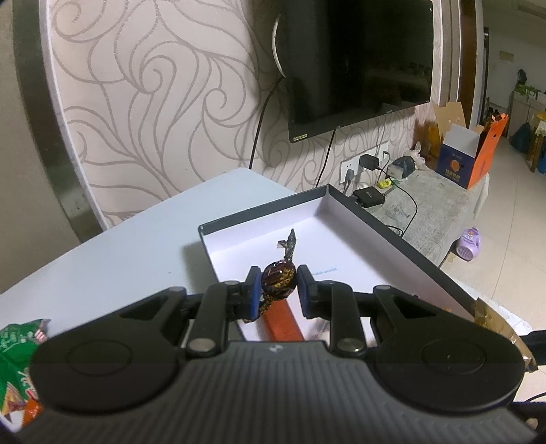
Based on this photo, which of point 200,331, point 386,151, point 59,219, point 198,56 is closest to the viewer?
point 200,331

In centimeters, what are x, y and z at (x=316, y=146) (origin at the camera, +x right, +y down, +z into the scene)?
(12.1, -19.3, 74.2)

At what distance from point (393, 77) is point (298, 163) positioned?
1.537 ft

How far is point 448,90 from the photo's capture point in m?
1.22

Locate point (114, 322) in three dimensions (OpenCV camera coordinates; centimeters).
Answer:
(-5.2, 3.6, 6.3)

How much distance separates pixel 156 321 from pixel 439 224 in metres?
0.99

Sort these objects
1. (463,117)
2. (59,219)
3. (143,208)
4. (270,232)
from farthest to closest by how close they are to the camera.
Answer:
1. (463,117)
2. (143,208)
3. (59,219)
4. (270,232)

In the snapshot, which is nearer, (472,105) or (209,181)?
(209,181)

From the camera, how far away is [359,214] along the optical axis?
0.902 feet

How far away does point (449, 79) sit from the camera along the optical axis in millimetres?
1166

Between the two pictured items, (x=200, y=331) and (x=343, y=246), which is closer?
(x=200, y=331)

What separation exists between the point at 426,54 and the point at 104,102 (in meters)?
1.18

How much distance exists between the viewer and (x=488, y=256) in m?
1.20

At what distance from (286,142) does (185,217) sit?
401 millimetres

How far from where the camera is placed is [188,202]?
384mm

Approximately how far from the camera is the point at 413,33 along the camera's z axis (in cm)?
68.9

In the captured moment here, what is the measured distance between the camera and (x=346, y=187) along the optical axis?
92.9 cm

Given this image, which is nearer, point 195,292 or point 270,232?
point 195,292

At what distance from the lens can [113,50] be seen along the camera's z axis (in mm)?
310

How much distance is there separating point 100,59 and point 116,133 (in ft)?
0.49

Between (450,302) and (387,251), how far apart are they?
87 millimetres

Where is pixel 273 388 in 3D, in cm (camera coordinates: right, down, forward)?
(-0.1, 3.6, 4.2)

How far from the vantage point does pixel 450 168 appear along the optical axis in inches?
40.41
